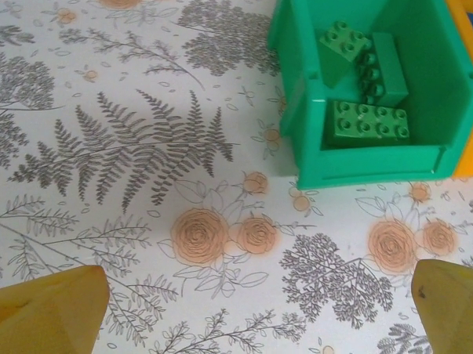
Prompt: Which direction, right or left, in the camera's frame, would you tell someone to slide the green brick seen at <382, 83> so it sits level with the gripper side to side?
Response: Left.

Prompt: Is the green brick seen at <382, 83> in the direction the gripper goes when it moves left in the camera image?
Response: No.

